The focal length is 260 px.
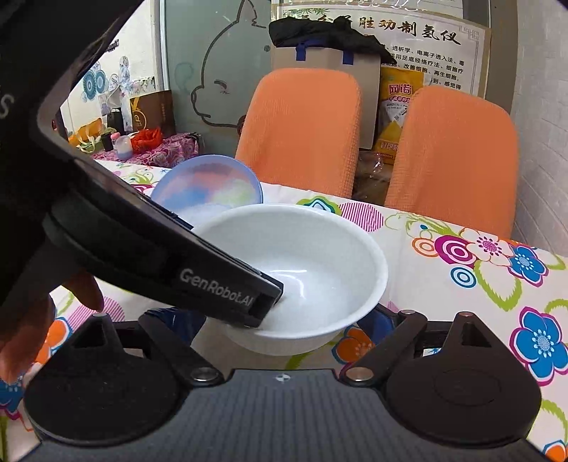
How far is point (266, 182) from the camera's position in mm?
788

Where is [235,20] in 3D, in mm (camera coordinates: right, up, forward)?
(-248, 1082, 1019)

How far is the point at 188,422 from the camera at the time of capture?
38 mm

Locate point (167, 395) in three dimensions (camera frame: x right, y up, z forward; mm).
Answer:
(-25, -35, 45)

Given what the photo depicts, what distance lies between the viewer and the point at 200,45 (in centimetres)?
116.5

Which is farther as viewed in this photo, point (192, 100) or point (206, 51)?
point (192, 100)

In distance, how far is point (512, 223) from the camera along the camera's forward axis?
0.519 metres

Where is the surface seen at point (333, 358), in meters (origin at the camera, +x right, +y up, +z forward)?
(0.030, -0.078, 0.150)

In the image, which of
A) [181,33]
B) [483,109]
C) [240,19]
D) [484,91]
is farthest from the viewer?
[181,33]

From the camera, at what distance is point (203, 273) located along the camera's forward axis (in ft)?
0.224

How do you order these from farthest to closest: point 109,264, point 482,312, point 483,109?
point 483,109
point 482,312
point 109,264

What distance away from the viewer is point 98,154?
1.370m

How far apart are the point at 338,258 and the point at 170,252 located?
0.367ft

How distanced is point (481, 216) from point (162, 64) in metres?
1.821

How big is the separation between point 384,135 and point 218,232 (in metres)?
0.937

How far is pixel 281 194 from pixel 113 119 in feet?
6.678

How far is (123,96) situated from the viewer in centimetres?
158.0

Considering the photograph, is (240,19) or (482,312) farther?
(240,19)

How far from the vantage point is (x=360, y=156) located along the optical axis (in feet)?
2.951

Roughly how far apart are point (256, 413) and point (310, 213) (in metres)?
0.133

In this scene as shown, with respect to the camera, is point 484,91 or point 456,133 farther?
point 484,91

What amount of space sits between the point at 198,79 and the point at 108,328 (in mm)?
1600

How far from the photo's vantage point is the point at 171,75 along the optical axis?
133.8cm
